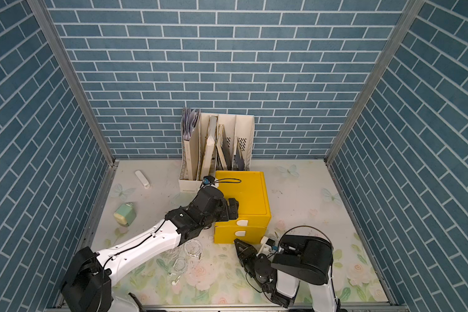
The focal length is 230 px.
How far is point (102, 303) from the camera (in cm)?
43.0
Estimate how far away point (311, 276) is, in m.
0.499
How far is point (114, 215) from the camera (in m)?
0.935
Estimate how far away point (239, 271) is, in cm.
86.5
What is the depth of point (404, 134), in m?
0.792
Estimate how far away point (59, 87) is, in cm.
86.0
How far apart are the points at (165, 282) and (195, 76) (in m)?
0.803
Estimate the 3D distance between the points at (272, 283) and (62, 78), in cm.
105.4
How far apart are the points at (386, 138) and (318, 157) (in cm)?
41.4
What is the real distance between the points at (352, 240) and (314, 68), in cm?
71.9
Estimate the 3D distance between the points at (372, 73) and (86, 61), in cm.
111.8
